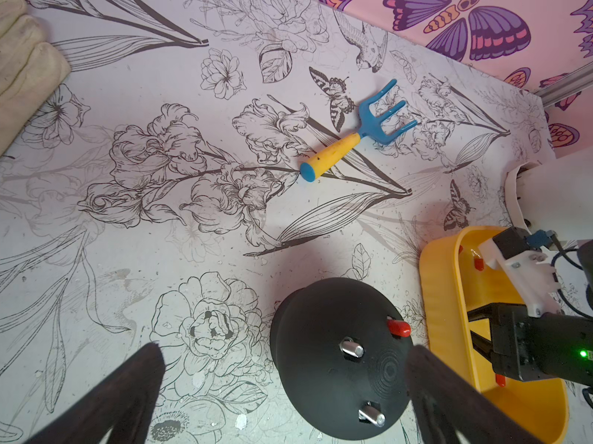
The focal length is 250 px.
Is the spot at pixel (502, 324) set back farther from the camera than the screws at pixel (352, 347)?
yes

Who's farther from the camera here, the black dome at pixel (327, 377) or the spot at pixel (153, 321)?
The spot at pixel (153, 321).

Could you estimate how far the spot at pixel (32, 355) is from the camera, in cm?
18.7 centimetres, roughly.

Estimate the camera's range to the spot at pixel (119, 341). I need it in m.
Around 0.211 metres.

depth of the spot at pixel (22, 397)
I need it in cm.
18.1 centimetres from the camera.

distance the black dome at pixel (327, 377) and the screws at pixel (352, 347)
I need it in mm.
It comes to 26 millimetres.

